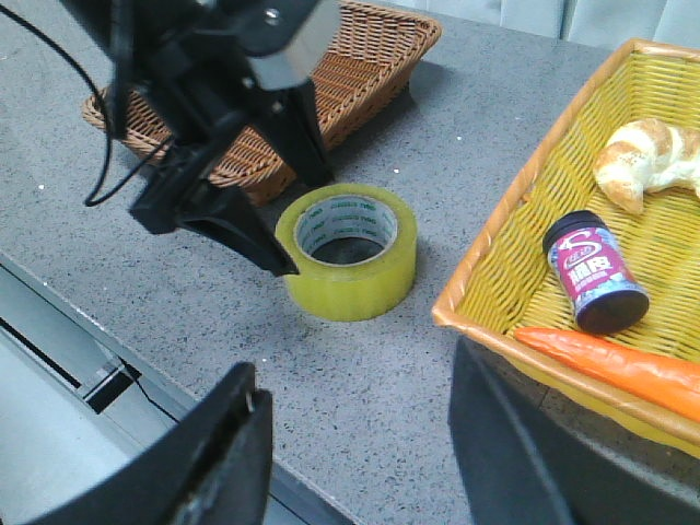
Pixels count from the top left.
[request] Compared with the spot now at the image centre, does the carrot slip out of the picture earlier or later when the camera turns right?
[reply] later
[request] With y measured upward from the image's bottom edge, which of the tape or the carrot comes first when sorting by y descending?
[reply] the tape
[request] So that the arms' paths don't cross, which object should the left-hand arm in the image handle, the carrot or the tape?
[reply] the tape
